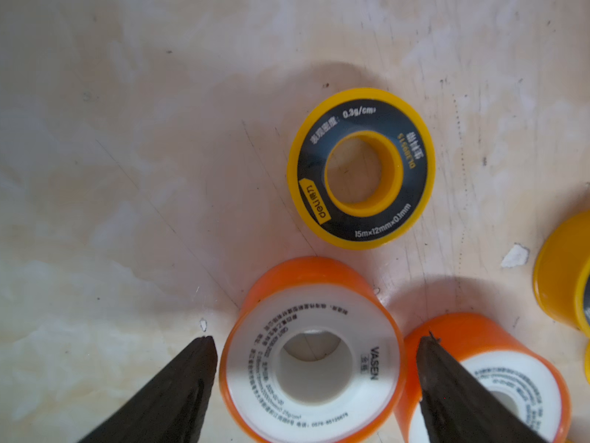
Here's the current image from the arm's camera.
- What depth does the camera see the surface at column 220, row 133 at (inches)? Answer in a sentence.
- The surface at column 220, row 133 appears at a camera distance of 3.9 inches.
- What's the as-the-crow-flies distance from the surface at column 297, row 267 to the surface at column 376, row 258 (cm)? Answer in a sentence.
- In the real scene, the surface at column 297, row 267 and the surface at column 376, row 258 are separated by 3.7 centimeters, point to point.
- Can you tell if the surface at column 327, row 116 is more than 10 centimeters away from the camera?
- No.
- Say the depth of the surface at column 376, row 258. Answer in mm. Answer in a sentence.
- From the lens, the surface at column 376, row 258 is about 110 millimeters away.
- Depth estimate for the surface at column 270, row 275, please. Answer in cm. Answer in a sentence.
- From the viewpoint of this photo, the surface at column 270, row 275 is 10.5 centimeters away.
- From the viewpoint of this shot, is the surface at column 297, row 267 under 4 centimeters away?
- No.
